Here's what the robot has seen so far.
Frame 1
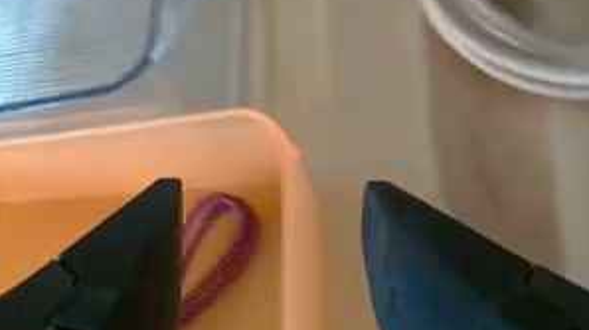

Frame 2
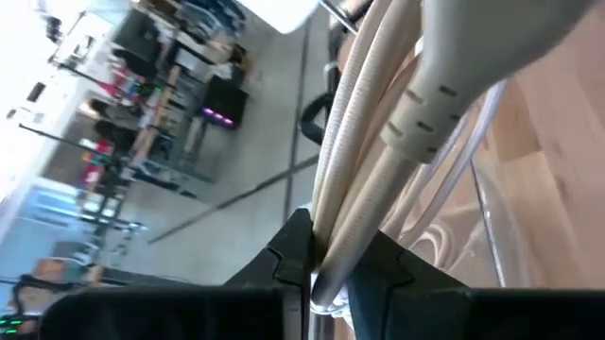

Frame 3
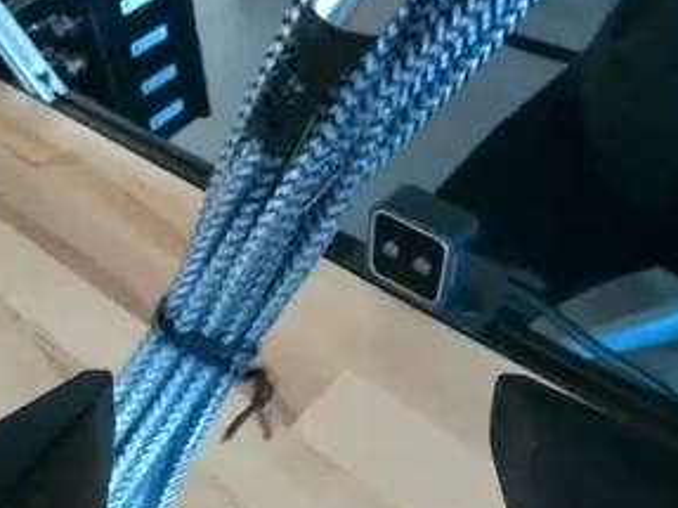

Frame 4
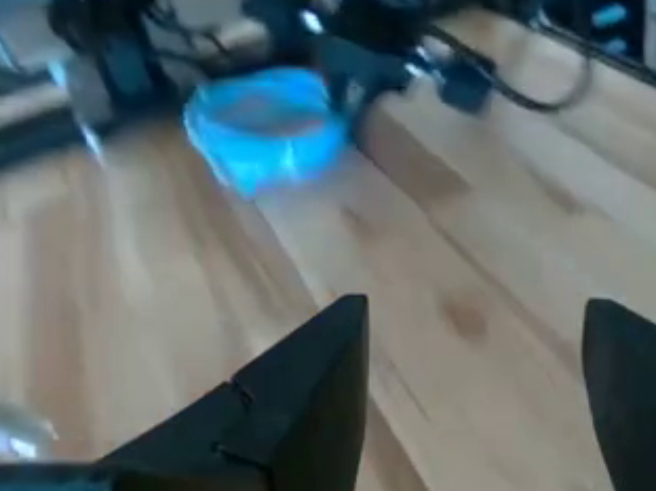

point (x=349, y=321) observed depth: 96 mm
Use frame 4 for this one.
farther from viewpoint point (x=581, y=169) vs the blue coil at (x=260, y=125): the blue coil at (x=260, y=125)
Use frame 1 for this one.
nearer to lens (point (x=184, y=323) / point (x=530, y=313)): point (x=530, y=313)
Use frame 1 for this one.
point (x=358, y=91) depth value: 285 mm
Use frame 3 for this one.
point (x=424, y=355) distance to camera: 383 mm
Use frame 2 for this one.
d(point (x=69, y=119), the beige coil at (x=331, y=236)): 4702 mm
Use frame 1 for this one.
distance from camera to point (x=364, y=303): 260 mm
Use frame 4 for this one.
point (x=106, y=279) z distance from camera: 495 mm
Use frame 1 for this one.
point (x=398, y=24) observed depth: 289 mm
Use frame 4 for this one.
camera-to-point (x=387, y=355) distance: 371 mm
